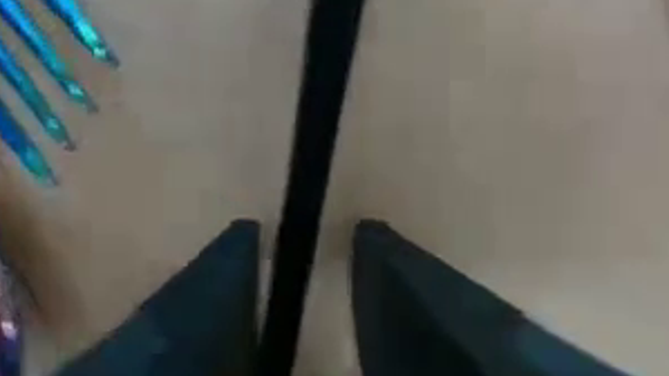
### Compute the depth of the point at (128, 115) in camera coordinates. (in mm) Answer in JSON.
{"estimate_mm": 99}

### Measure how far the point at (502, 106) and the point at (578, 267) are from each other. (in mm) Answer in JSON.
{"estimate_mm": 26}

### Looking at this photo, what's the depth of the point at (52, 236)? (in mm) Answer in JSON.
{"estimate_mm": 108}

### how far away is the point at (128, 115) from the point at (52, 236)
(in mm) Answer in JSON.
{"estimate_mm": 24}

